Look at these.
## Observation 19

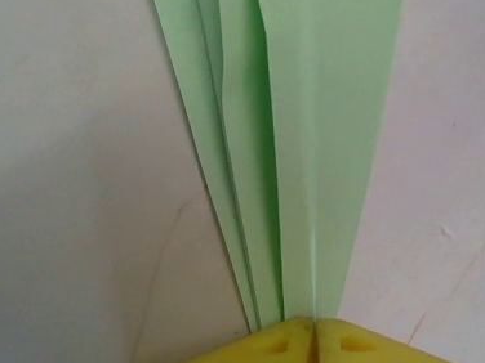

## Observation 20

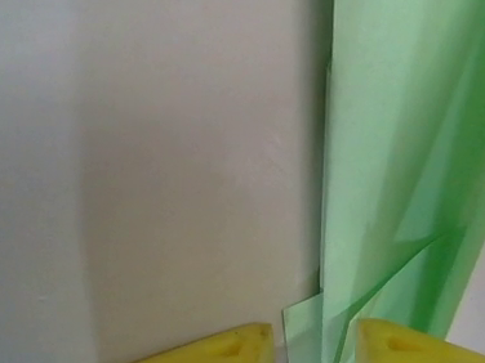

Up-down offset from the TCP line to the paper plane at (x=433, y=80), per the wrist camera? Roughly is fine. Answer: up: 0.04 metres
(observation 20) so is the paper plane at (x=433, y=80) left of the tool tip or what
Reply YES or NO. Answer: NO
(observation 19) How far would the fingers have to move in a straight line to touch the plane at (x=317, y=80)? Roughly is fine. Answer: 0.05 metres
